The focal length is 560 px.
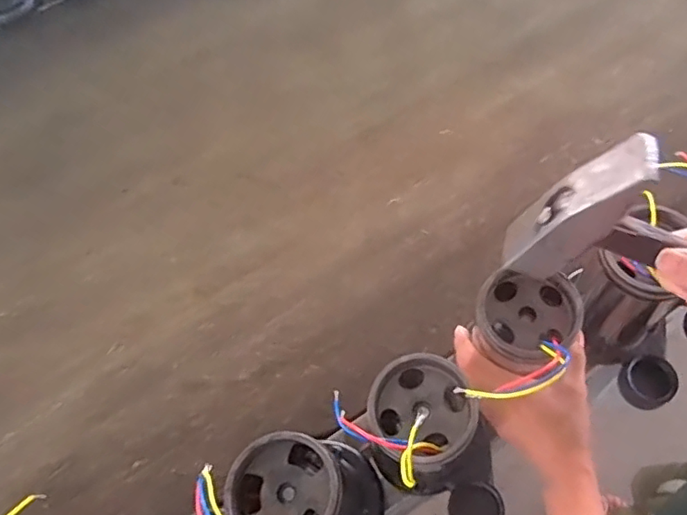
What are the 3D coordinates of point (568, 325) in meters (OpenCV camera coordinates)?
(0.200, 0.060, 0.477)

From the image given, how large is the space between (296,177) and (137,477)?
0.437 m

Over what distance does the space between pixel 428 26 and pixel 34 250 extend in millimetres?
703

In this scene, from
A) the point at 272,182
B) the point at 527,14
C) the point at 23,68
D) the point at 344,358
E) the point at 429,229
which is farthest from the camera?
the point at 23,68

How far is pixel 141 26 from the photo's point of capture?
3.370 feet

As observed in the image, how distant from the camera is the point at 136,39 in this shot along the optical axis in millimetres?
1007

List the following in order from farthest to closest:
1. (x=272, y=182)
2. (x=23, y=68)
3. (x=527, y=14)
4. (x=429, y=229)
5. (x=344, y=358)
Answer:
(x=23, y=68) > (x=527, y=14) > (x=272, y=182) > (x=429, y=229) > (x=344, y=358)

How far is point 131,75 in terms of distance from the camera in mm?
966

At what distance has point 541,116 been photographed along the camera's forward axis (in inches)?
32.72

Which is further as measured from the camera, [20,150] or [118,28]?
[118,28]

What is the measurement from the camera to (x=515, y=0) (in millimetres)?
936

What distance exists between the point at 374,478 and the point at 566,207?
0.396 m

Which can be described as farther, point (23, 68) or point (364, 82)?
point (23, 68)

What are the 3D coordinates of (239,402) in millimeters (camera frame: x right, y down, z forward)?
(-123, 174, 682)

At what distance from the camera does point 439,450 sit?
44.8cm

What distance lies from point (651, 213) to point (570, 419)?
201 millimetres

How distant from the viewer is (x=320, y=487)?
461mm

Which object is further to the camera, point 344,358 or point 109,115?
point 109,115

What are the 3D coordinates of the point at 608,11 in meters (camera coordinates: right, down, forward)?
(0.445, -0.413, 0.896)

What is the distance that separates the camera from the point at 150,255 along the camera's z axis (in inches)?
32.07

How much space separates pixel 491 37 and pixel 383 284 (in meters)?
0.487

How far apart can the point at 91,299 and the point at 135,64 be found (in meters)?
0.424

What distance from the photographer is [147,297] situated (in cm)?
78.1
